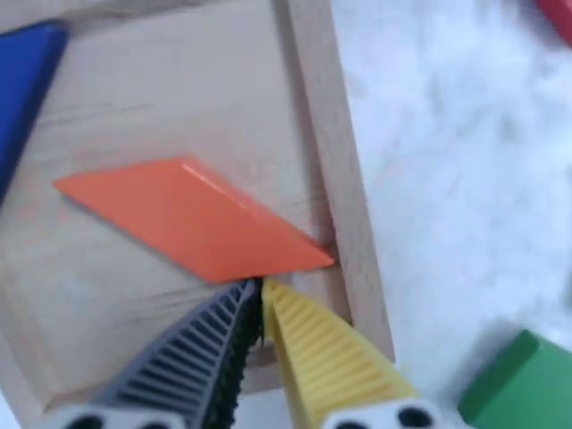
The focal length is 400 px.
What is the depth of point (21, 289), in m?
0.12
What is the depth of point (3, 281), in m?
0.12
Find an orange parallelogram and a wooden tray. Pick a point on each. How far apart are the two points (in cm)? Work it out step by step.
Orange parallelogram: pixel (172, 203), depth ~ 10.6 cm
Wooden tray: pixel (233, 82), depth ~ 10.3 cm
Difference across the image ~ 3.5 cm
Depth difference = 10.6 - 10.3 = 0.3 cm
Total distance = sqrt(difference across the image**2 + depth difference**2) = sqrt(3.5**2 + 0.3**2) = 3.5 cm
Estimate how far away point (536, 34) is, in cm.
10.1
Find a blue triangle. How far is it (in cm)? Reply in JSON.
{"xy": [32, 49], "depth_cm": 9.4}
